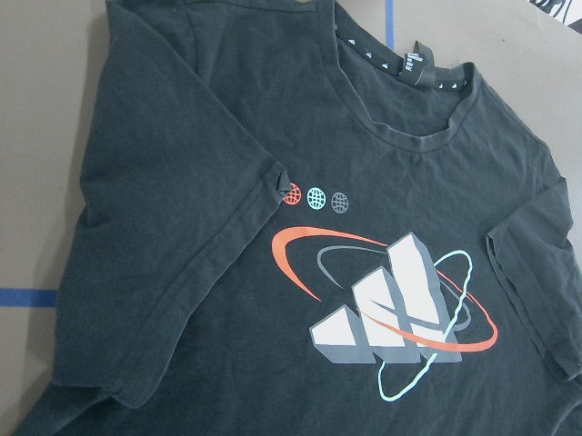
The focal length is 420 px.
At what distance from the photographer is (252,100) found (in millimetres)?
323

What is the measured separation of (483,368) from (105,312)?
347mm

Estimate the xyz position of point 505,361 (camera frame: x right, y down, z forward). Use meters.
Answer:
(0.214, 0.142, 0.423)

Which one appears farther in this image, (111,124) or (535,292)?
(535,292)

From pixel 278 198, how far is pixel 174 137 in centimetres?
8.8

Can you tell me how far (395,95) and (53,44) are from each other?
285 mm

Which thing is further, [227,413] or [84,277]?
[227,413]

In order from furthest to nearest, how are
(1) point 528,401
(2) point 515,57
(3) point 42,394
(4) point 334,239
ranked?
(2) point 515,57
(1) point 528,401
(4) point 334,239
(3) point 42,394

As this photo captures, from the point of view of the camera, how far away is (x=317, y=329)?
32.5 centimetres

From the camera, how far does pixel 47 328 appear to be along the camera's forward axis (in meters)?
0.239

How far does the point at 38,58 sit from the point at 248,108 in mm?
138

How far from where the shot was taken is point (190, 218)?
0.912 ft

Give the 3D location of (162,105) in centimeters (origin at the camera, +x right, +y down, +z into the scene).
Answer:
(-8.5, -7.6, 28.0)

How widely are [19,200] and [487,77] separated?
48.1 cm

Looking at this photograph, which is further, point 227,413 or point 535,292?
point 535,292

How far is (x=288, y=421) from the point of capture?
11.76 inches

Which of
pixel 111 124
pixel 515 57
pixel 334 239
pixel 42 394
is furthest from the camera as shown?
pixel 515 57

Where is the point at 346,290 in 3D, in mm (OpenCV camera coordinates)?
(45, 57, 344)

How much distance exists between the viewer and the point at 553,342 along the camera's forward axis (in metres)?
0.451

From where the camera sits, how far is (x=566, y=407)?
0.452 metres

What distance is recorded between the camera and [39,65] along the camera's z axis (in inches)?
10.12

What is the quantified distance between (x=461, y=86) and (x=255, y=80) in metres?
0.250

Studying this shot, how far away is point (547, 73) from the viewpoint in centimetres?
55.5
